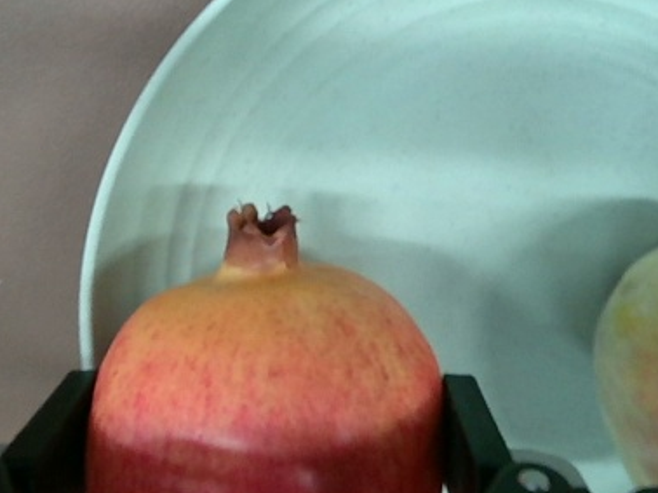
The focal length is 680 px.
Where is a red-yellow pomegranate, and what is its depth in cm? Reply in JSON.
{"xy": [265, 420], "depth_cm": 10.8}
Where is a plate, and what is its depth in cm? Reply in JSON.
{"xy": [543, 58], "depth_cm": 16.8}
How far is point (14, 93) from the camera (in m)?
0.17
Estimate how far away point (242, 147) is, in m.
0.17
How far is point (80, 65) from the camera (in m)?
0.17
